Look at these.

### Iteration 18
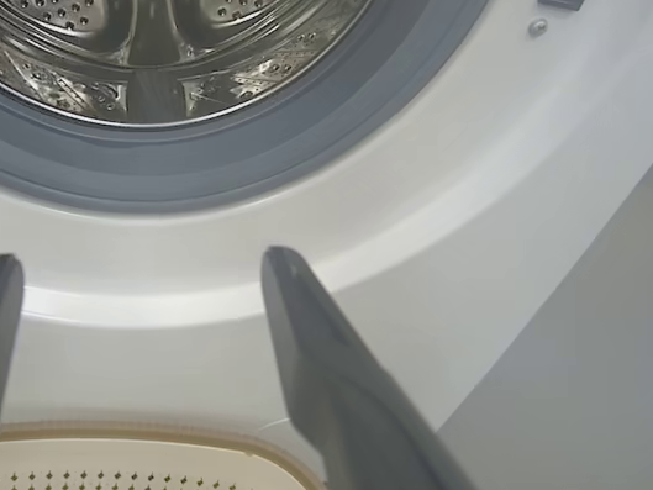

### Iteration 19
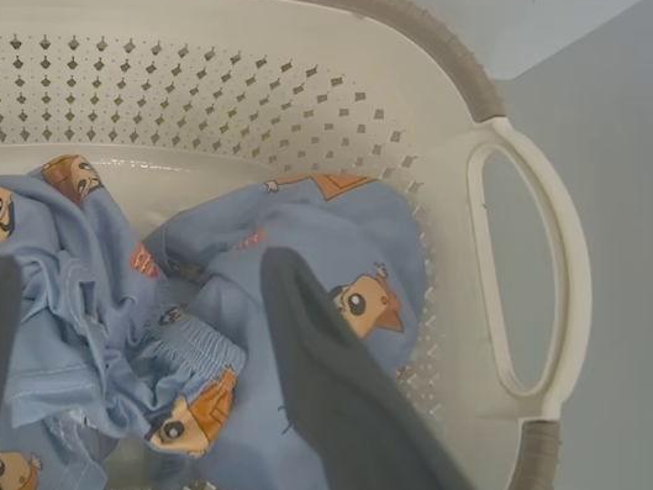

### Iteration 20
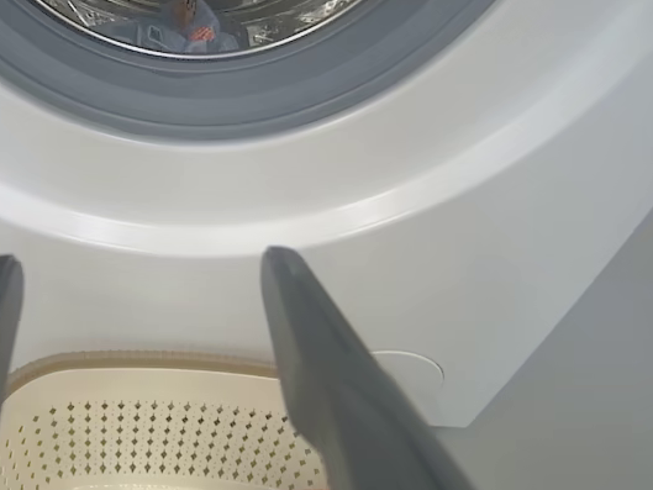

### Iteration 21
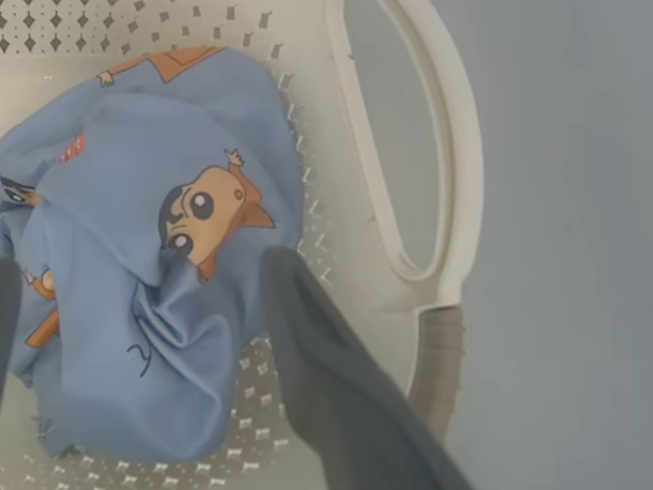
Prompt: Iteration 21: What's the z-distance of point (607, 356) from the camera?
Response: It's roughly 39.0 cm from the lens.

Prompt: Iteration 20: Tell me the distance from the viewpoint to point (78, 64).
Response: Depth: 29.5 cm.

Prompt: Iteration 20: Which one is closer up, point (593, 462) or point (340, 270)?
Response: Point (340, 270) sits closer.

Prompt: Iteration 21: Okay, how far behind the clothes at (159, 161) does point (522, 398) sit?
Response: The gap is 18.3 cm.

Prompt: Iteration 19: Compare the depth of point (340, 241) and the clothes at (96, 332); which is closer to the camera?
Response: That would be the clothes at (96, 332).

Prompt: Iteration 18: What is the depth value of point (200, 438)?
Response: Looks like 44.0 cm.

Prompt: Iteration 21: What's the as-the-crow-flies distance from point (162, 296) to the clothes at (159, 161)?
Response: 4.2 cm

